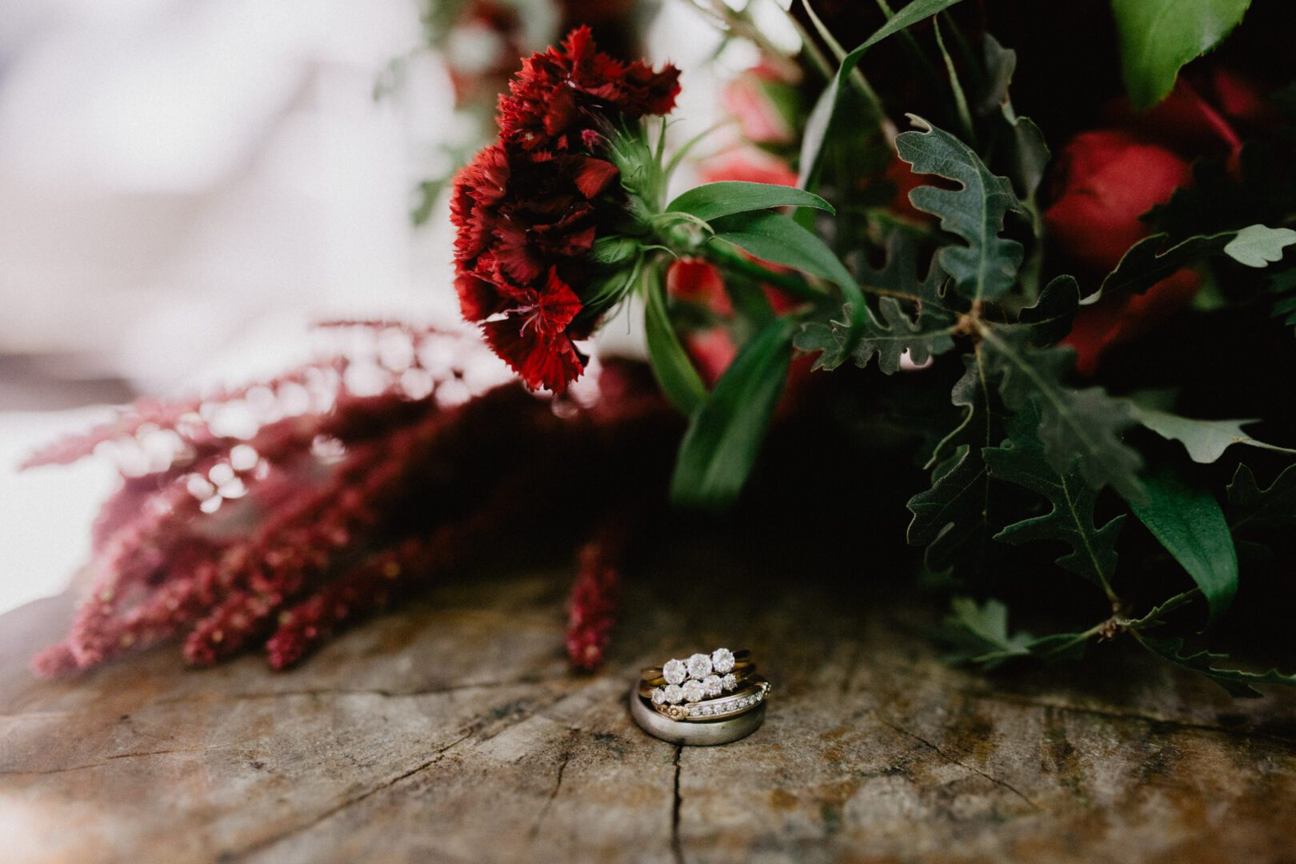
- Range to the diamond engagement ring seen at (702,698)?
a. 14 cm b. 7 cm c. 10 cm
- a
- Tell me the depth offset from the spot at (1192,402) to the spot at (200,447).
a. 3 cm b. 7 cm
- a
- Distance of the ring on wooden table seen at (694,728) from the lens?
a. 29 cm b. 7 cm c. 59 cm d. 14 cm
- d
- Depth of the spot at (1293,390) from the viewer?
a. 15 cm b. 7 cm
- a
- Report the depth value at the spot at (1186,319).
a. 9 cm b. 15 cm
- b
